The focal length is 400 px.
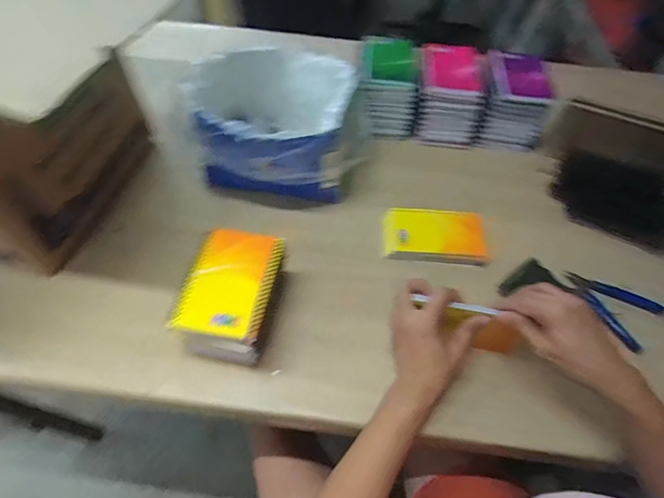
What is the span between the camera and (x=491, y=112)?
0.699 m

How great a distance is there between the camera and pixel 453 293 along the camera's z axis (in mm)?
446

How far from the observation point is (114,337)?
484 millimetres

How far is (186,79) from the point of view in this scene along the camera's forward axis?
568 mm

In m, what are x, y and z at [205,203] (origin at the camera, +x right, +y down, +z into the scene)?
(-0.198, -0.071, 0.629)

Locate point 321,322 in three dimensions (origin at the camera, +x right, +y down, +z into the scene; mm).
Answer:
(-13, 95, 521)

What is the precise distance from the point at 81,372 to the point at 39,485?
1.140 metres

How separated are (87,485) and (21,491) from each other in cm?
16.9

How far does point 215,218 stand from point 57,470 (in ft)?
3.904

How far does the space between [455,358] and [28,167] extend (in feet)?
1.684

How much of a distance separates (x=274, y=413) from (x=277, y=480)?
8.15 inches

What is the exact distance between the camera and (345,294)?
0.560 meters

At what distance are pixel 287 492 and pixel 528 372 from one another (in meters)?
0.372

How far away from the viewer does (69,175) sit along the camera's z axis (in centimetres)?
50.9

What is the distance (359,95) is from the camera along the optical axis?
674mm

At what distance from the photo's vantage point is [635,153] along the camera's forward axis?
29.54 inches

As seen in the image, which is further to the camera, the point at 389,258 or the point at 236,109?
the point at 236,109

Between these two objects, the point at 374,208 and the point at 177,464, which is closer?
the point at 374,208

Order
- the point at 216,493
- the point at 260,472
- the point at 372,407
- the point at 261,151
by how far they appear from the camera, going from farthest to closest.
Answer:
the point at 216,493, the point at 260,472, the point at 261,151, the point at 372,407

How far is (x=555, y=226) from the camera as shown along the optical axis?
26.37 inches

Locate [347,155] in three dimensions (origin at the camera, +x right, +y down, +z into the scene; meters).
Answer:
(0.022, -0.134, 0.576)

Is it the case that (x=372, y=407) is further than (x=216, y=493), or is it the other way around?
(x=216, y=493)

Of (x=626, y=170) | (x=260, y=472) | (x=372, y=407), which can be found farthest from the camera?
(x=626, y=170)
